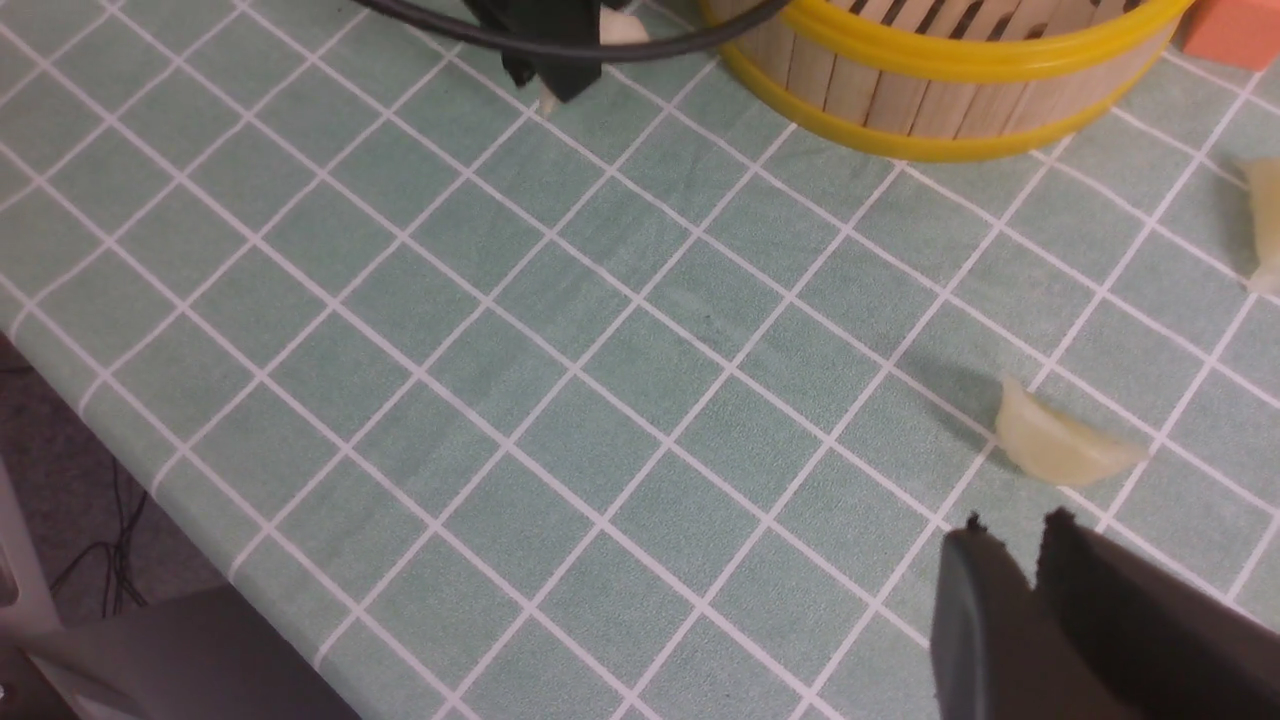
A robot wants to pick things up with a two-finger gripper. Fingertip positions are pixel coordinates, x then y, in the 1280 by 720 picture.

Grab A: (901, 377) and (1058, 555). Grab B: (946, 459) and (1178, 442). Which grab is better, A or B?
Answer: B

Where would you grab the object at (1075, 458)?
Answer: [[1047, 512], [1069, 394]]

